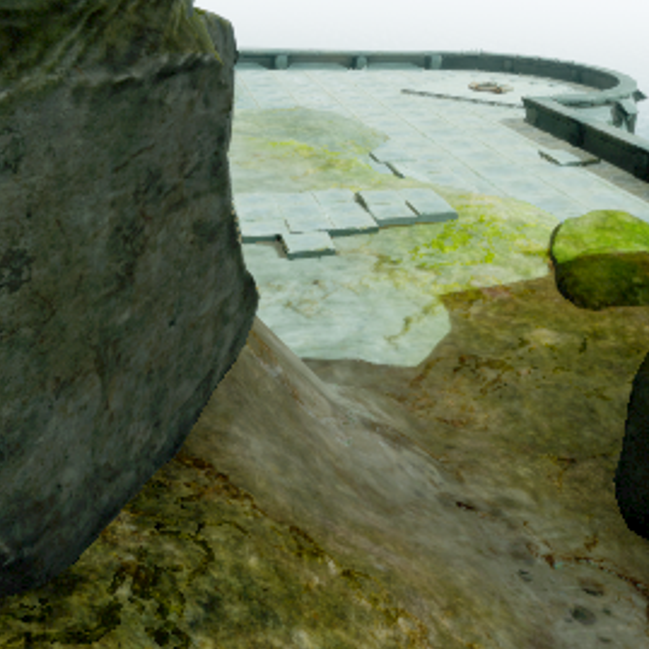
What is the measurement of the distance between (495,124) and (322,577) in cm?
2266

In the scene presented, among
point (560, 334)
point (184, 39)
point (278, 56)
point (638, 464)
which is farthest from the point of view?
point (278, 56)

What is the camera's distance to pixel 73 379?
335 centimetres

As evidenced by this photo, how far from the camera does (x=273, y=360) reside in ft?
21.1

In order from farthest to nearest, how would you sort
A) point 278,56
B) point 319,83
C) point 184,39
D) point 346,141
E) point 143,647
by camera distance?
point 278,56, point 319,83, point 346,141, point 143,647, point 184,39

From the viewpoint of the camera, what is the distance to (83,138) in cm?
285

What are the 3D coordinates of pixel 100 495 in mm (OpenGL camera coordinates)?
(-913, -674, -3814)

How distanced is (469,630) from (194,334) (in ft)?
8.33

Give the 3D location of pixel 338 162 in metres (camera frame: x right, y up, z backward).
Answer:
(0.40, 3.93, -18.37)

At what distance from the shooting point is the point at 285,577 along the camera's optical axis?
4.46 m

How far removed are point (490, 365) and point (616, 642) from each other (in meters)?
4.55

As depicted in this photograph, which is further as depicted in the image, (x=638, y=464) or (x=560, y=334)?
(x=560, y=334)

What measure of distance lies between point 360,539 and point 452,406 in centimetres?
383

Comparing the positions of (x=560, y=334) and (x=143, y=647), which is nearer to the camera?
(x=143, y=647)

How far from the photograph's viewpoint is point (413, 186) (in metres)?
16.5

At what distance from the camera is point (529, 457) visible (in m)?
8.14

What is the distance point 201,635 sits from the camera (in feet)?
12.7

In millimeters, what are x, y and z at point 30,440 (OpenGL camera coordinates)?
(-1045, -373, -3283)

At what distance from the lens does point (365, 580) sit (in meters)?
4.88

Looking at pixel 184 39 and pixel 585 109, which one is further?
pixel 585 109

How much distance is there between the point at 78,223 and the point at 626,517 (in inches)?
229

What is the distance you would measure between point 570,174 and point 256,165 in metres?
8.20

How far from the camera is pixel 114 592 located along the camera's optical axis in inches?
148
